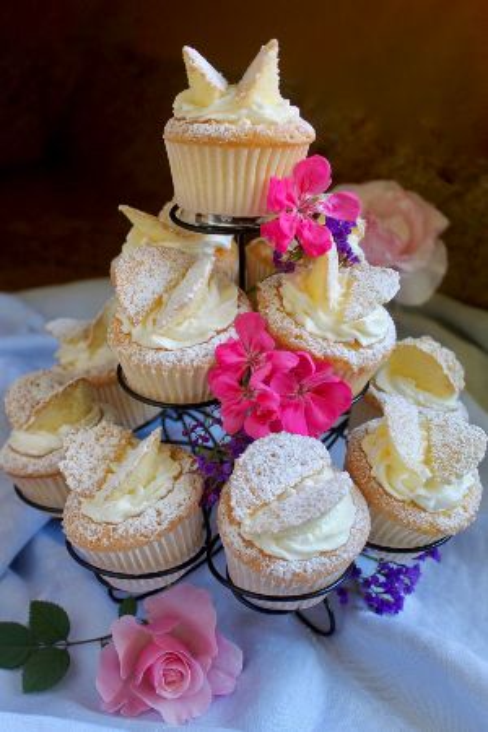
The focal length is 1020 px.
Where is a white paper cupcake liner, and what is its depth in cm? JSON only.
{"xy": [228, 176], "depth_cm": 47.7}
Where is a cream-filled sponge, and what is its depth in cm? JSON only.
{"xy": [290, 518], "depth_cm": 43.7}
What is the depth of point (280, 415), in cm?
46.1
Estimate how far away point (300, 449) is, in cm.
45.2
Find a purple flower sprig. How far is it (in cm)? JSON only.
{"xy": [386, 584], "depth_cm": 52.8}
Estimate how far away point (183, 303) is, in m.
0.47
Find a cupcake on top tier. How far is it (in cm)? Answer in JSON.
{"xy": [233, 137], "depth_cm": 45.9}
